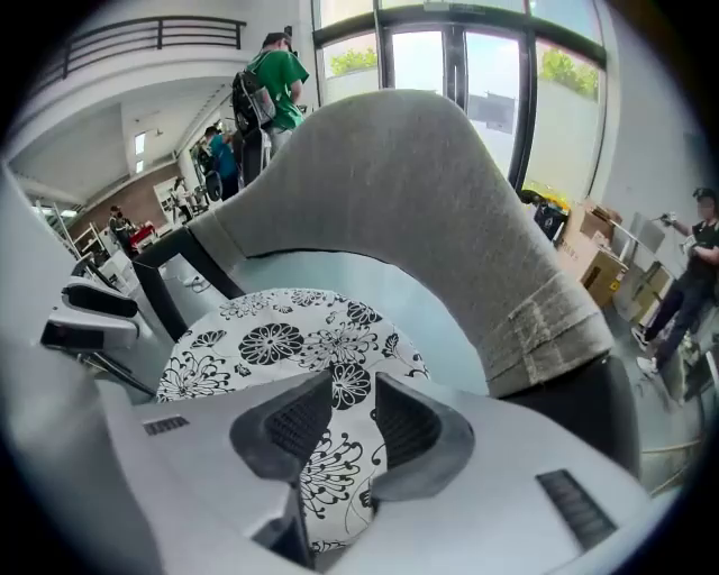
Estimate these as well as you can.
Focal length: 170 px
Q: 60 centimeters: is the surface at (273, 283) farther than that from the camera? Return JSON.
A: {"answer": true}
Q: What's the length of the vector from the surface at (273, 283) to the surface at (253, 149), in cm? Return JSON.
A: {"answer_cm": 90.2}
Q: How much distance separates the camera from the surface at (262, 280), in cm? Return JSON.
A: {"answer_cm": 108.0}
